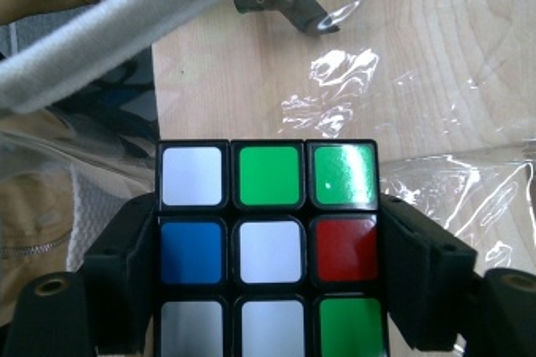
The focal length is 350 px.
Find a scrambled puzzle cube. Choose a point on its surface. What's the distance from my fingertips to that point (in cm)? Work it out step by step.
Where the fingertips would meet: at (259, 209), depth ≈ 11.2 cm
Scrambled puzzle cube: at (269, 255), depth ≈ 8.8 cm
Ahead = object depth − fingertip depth = 8.8 − 11.2 = -2.4 cm
Right of the fingertips ≈ 0.1 cm
Down from the fingertips ≈ 1.0 cm
Total distance = √(ahead² + right² + down²) = √((-2.4)² + 0.1² + 1.0²) = 2.6 cm
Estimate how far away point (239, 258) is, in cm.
8.7
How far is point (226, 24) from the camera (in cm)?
26.2
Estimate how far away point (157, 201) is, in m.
0.090
